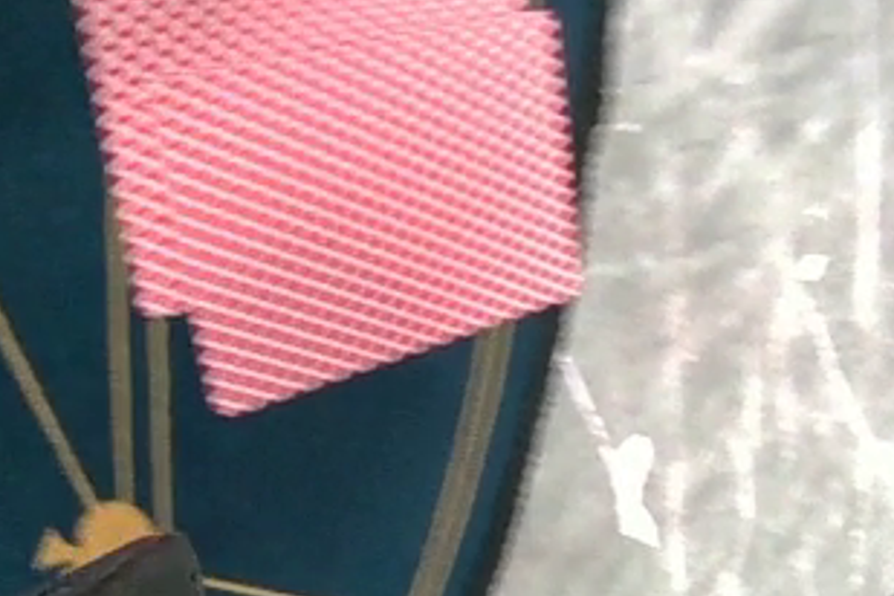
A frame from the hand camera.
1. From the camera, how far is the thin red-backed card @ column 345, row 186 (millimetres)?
242
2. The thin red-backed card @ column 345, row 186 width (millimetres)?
66
